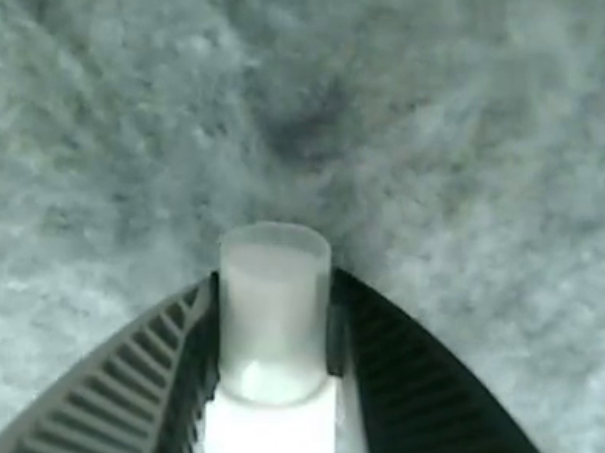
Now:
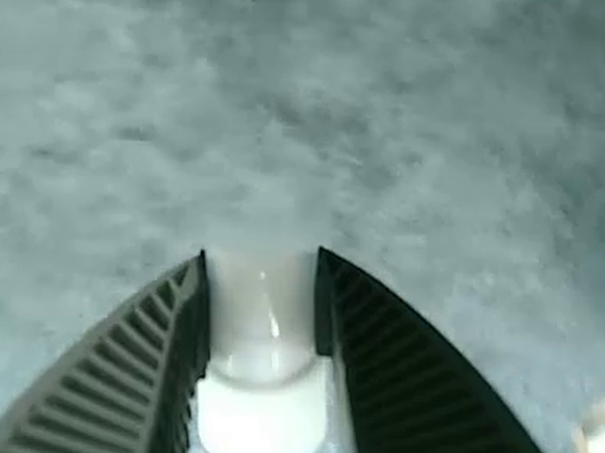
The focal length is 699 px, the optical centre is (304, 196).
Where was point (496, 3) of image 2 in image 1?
out of view
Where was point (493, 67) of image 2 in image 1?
out of view
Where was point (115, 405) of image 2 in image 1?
on the gripper
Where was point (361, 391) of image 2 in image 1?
on the gripper
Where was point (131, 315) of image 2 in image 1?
on the gripper
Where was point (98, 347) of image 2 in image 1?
on the gripper
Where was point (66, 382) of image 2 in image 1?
on the gripper
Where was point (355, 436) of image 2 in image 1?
on the gripper
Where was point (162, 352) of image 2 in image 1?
on the gripper
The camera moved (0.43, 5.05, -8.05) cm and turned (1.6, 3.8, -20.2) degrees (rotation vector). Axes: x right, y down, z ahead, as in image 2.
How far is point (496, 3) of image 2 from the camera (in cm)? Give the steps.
In image 1: out of view, so can't triangulate
Estimated depth ≈ 18.8 cm
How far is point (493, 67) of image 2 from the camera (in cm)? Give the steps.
In image 1: out of view, so can't triangulate
Estimated depth ≈ 19.4 cm
